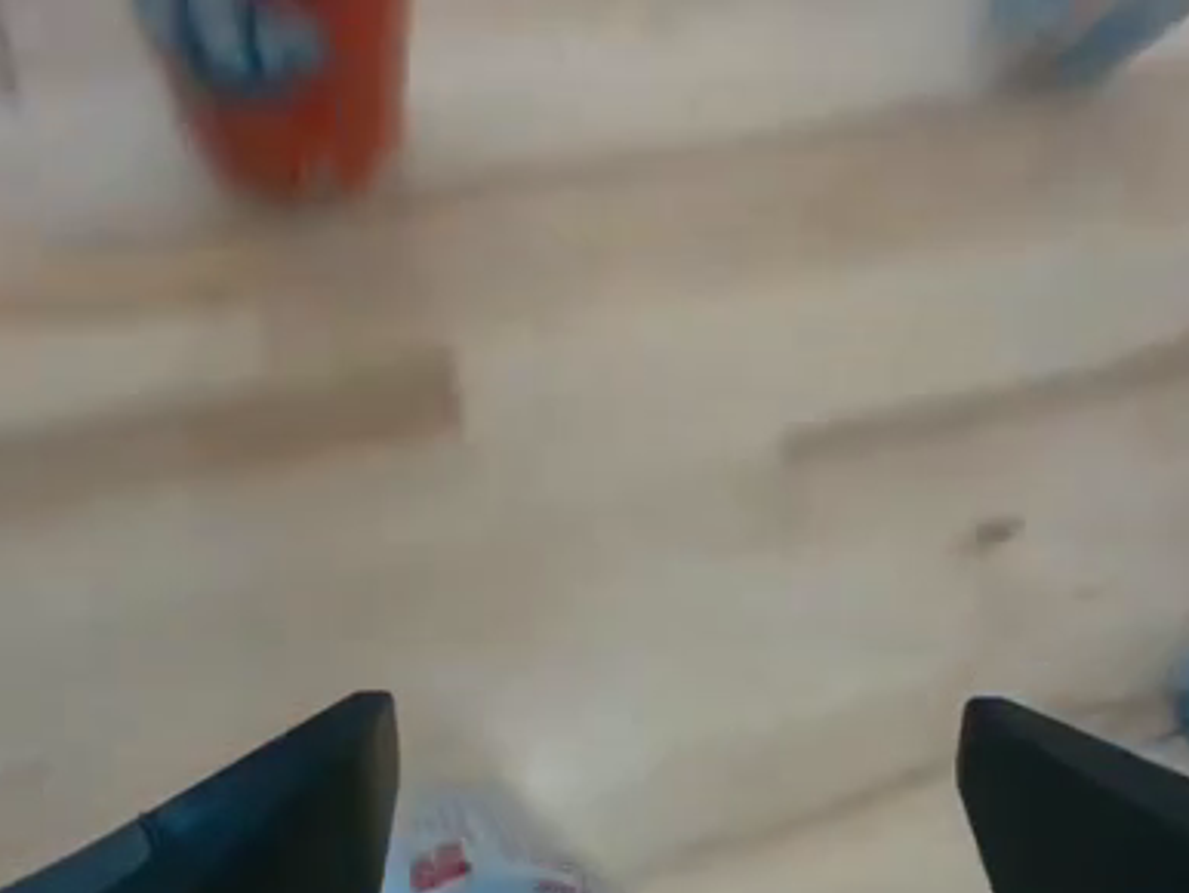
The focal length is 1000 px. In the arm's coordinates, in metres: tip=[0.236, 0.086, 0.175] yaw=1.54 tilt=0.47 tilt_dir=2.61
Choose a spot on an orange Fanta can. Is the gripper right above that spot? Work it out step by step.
Orange Fanta can: pixel (284, 66)
Spot straight below the gripper: (476, 665)
Error right in the picture ≈ -0.052 m
Error up in the picture ≈ 0.134 m
Picture right, in the arm's axes = (cos(yaw), sin(yaw)) = (cos(1.54), sin(1.54)) = (0.031, 1.000)
Picture up, in the arm's axes = (-sin(yaw), cos(yaw)) = (-1.000, 0.031)
Move = error right × picture right + error up × picture up = -0.052 × (0.031, 1.000) + 0.134 × (-1.000, 0.031) = (-0.136, -0.048) m
Target = tip + move = (0.236, 0.086) + (-0.136, -0.048) = (0.100, 0.038) m
Distance to move = √((-0.136)² + (-0.048)²) = 0.144 m
Lined up (within 0.02 m)? 0.144 ≥ 0.02, so no
